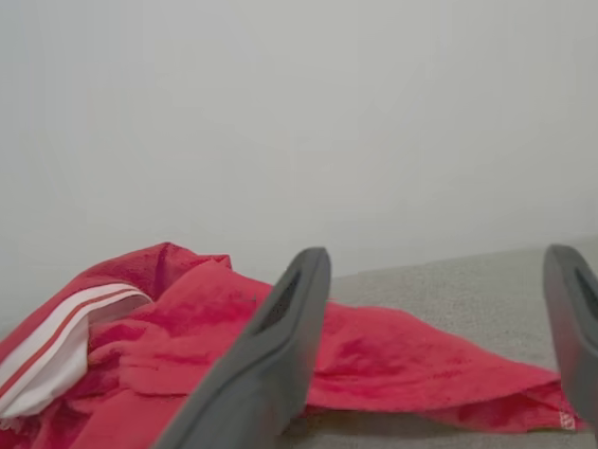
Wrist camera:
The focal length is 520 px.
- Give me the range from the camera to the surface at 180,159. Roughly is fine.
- 61 centimeters
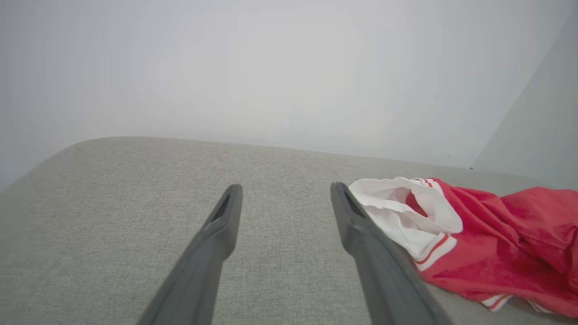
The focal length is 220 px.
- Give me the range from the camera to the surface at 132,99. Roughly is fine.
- 47 centimeters
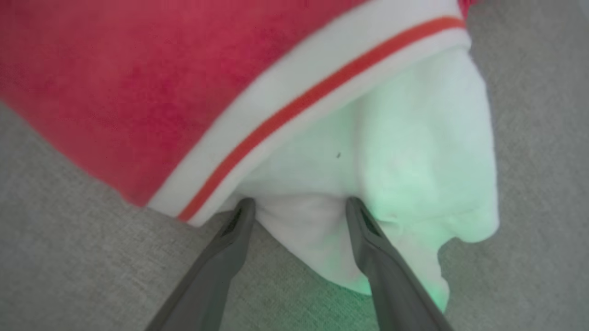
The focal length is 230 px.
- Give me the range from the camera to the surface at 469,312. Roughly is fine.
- 11 centimeters
